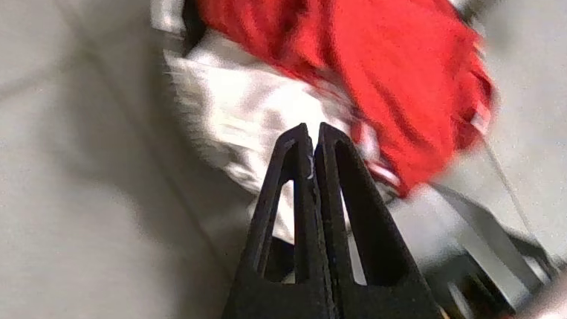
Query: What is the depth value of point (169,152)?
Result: 79.2 cm
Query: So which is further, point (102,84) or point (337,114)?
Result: point (102,84)
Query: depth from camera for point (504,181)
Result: 113.1 cm
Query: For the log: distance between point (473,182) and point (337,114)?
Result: 70.7 cm
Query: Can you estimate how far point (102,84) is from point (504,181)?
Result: 89.8 cm
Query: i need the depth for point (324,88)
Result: 48.5 cm
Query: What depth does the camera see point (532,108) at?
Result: 119.2 cm
